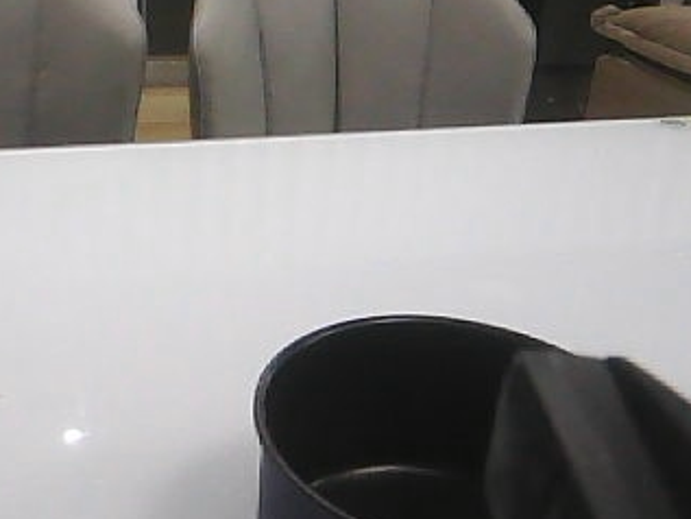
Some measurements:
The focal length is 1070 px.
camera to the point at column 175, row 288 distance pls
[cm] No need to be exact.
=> 71 centimeters
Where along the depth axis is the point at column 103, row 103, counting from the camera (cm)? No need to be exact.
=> 130 centimeters
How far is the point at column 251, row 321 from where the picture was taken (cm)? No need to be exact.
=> 68 centimeters
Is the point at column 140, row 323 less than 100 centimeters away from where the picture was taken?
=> Yep
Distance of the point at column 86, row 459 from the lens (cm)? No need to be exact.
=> 54 centimeters
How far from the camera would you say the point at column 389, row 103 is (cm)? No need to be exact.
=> 148 centimeters
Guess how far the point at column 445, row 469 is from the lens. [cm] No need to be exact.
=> 55 centimeters
